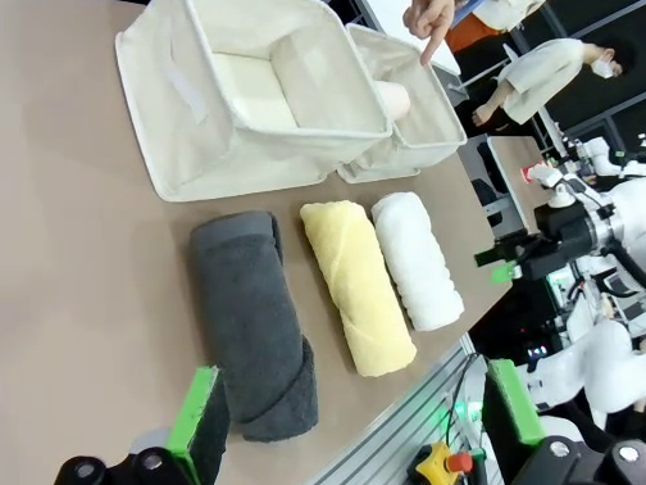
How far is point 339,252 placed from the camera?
0.544m

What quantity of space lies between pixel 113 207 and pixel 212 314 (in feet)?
0.446

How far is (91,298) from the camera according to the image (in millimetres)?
355

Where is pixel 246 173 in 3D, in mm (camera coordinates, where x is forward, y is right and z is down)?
(482, -81, -72)

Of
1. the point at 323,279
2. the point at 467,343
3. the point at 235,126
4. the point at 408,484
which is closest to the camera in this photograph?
the point at 235,126

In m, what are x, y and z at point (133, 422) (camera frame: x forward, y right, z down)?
(0.340, -0.156, 0.146)

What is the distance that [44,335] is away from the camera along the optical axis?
31.2 centimetres

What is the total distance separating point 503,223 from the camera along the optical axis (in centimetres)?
216.3

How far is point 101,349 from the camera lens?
0.345 m

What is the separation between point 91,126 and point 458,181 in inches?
33.92

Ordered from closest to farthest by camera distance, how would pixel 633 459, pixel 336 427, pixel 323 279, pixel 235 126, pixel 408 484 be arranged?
pixel 633 459 < pixel 235 126 < pixel 336 427 < pixel 323 279 < pixel 408 484

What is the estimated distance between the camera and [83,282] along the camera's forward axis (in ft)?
1.162

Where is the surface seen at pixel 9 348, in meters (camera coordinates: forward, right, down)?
(0.286, -0.235, 0.077)

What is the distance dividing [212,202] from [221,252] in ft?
0.356

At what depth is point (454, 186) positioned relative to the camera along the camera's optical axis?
3.422 feet

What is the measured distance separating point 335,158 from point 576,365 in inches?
26.84

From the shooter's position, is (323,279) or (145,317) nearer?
(145,317)

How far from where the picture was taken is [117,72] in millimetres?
453

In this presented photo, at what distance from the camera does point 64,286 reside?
33.9 cm

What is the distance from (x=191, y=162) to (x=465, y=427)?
835 mm

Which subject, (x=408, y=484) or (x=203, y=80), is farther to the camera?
(x=408, y=484)

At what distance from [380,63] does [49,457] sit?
80.8 cm

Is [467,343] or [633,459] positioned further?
[467,343]
